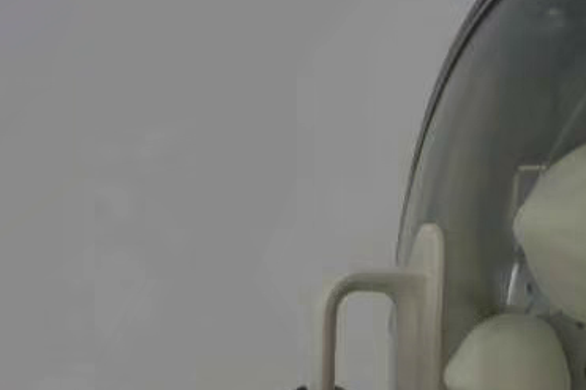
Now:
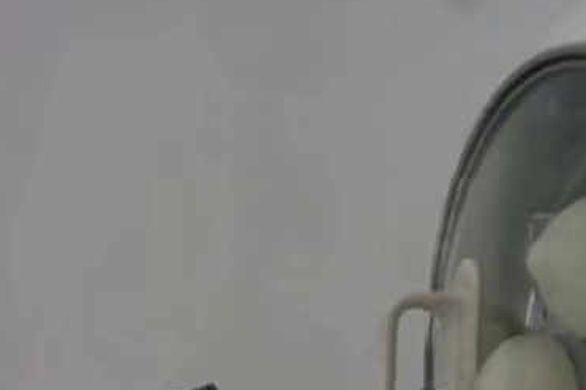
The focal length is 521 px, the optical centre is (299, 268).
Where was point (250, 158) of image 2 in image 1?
[186, 105]
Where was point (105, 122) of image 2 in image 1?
[8, 63]
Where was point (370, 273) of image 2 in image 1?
[329, 236]
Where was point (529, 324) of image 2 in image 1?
[511, 302]
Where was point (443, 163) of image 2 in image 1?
[409, 107]
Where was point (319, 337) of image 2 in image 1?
[274, 308]
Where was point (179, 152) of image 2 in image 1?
[100, 98]
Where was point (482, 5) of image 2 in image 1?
out of view
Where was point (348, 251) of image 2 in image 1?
[304, 211]
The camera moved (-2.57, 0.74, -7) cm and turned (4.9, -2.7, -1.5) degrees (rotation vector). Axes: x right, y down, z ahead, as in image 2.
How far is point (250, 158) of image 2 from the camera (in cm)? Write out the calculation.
Same point in image 1: (186, 105)
Lens distortion: small
Without the rotation = (186, 105) rotated by (-4.9, 2.7, 1.5) degrees = (217, 151)
Parallax in x = 217 - 250 = -33 px
Pixels from centre = 217 - 299 = -82 px
Depth = (focal length × move right - pixels from centre × move ahead) / parallax = (521 × (-2.57) - (-82) × (-7)) / (-33) = (-1338.97 - 574) / (-33) = -1912.97 / (-33) = 58.0 cm
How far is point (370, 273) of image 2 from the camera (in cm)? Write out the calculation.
Same point in image 1: (329, 236)
Lens distortion: small
Without the rotation = (329, 236) rotated by (-4.9, 2.7, 1.5) degrees = (354, 282)
Parallax in x = 354 - 370 = -16 px
Pixels from centre = 354 - 299 = 55 px
Depth = (focal length × move right - pixels from centre × move ahead) / parallax = (521 × (-2.57) - 55 × (-7)) / (-16) = (-1338.97 - (-385)) / (-16) = -953.97 / (-16) = 59.6 cm
